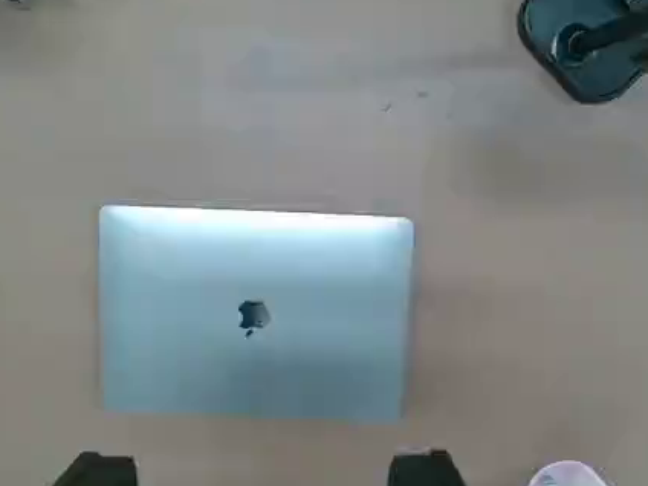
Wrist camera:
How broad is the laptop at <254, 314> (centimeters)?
21.0cm

